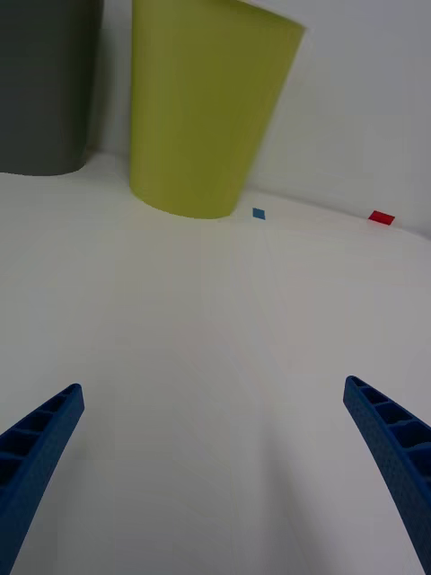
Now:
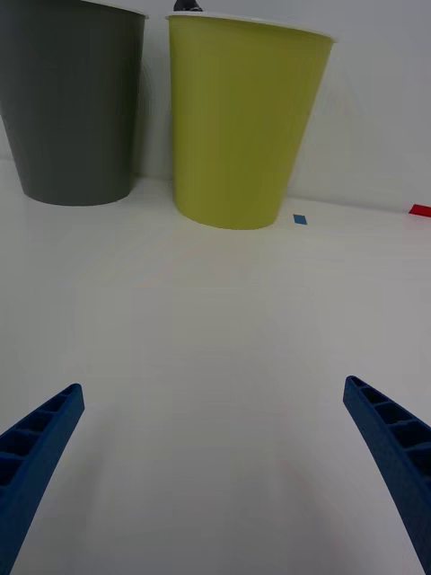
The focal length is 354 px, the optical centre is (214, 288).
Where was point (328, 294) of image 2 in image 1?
[277, 293]
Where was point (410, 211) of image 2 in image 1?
[370, 217]
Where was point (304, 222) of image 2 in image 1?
[263, 217]
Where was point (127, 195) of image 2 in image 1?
[78, 169]
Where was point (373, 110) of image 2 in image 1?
[342, 109]
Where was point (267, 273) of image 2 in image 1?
[217, 267]
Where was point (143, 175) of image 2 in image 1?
[97, 149]
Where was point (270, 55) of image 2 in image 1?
[238, 34]
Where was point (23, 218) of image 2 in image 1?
out of view
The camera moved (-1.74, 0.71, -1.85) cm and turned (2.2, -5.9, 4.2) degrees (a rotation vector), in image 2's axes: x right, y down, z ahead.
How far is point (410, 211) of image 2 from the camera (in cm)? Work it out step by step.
Match in image 1: (370, 217)
Lens distortion: small
Corrected for the turn = (370, 217) rotated by (-2.2, 5.9, -4.2) degrees = (409, 215)
Shift in y = 215 - 211 = 4 px, too small to triangulate
Depth ≈ 64.0 cm
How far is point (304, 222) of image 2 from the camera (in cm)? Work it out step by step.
Match in image 1: (263, 217)
Lens distortion: small
Corrected for the turn = (263, 217) rotated by (-2.2, 5.9, -4.2) degrees = (295, 225)
Shift in x = 295 - 304 = -9 px, too small to triangulate
Depth ≈ 53.7 cm
